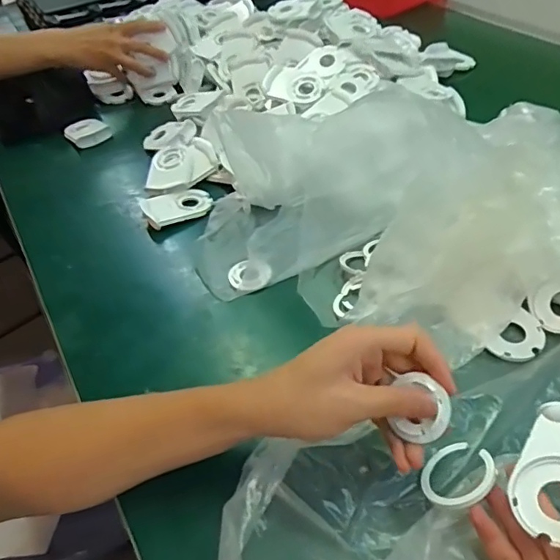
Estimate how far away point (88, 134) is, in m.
0.781
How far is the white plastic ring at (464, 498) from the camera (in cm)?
35.4
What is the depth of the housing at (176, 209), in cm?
63.0
